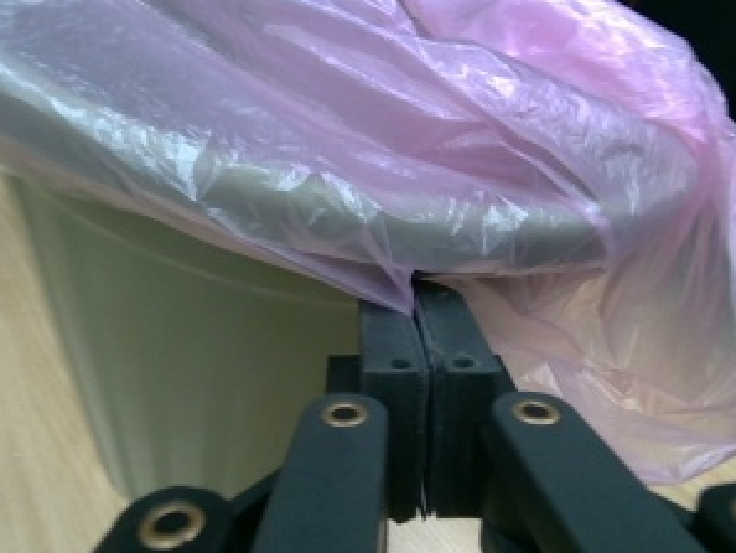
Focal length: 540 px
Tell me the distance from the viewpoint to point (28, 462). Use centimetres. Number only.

23.1

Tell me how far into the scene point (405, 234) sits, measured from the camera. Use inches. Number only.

3.6

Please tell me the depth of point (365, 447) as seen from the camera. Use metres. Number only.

0.062

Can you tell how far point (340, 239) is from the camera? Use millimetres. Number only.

92

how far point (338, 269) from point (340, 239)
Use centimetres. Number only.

0.7

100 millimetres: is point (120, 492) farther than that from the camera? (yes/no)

yes

